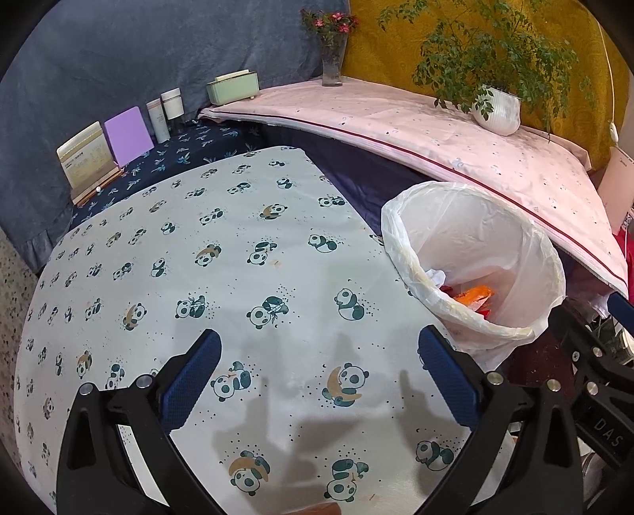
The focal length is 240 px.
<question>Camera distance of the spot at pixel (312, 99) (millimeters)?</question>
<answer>about 683 mm</answer>
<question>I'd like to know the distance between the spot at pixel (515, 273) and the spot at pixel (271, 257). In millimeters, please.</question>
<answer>about 356 mm</answer>
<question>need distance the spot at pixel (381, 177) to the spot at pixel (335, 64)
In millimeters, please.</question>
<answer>about 737 mm</answer>
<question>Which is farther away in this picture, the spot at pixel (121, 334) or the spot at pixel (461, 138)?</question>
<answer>the spot at pixel (461, 138)</answer>
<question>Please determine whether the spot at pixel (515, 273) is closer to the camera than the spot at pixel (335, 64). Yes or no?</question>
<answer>yes</answer>
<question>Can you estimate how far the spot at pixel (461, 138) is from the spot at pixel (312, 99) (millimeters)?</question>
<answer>about 495 mm</answer>
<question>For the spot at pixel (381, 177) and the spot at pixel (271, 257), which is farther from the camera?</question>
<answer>the spot at pixel (381, 177)</answer>
